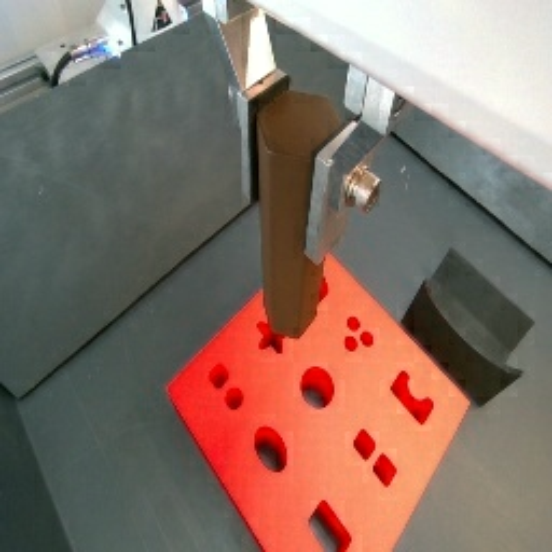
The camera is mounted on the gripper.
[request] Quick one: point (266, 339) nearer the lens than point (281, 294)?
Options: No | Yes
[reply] No
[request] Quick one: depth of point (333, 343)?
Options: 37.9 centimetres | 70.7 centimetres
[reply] 37.9 centimetres
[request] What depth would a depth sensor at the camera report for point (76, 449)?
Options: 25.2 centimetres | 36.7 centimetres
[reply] 36.7 centimetres
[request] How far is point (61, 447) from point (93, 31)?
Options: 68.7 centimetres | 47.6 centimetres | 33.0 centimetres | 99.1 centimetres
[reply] 68.7 centimetres
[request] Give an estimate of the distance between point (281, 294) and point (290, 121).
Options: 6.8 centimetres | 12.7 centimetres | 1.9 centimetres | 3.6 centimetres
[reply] 6.8 centimetres
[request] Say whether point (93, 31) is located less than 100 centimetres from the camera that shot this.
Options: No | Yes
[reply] Yes
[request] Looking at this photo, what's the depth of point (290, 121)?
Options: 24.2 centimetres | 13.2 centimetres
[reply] 13.2 centimetres
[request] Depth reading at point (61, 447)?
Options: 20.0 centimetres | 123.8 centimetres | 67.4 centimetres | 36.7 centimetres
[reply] 36.7 centimetres
